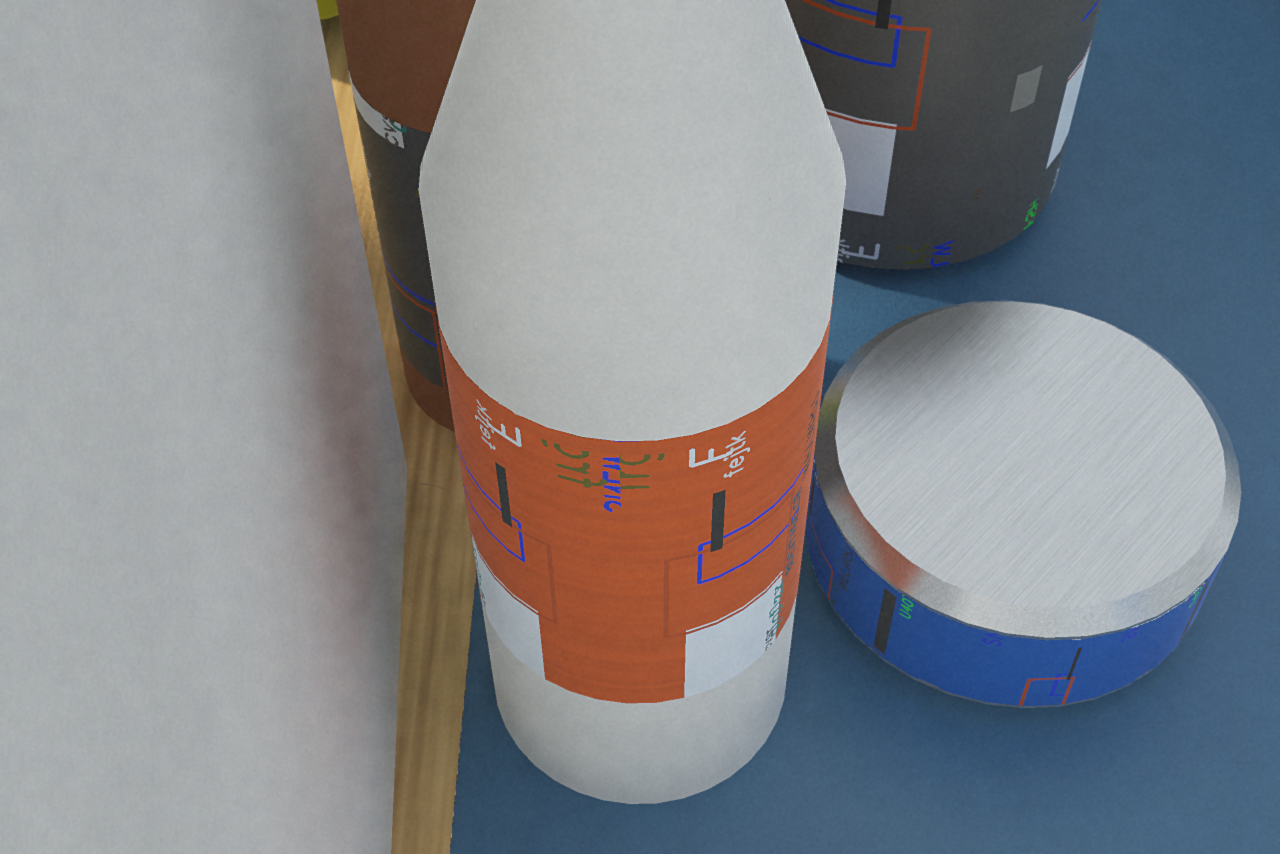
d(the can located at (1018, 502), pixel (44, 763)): 23 centimetres
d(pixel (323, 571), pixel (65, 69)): 13 centimetres
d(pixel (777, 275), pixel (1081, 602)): 12 centimetres
